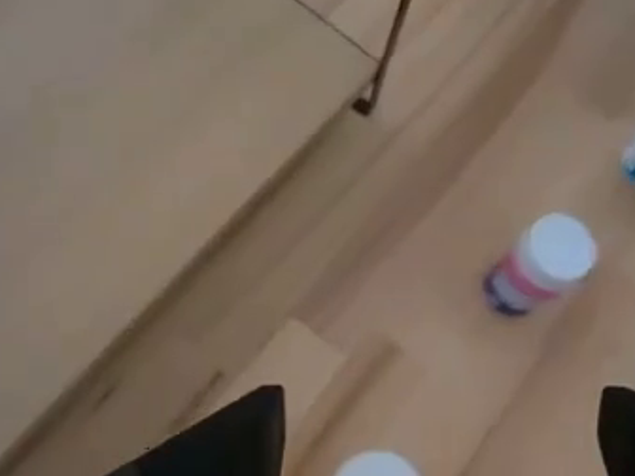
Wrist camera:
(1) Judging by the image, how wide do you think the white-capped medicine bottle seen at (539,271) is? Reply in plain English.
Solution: Something like 1.4 inches.
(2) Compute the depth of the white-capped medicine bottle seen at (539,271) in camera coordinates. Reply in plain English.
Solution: It's about 12.7 inches away.
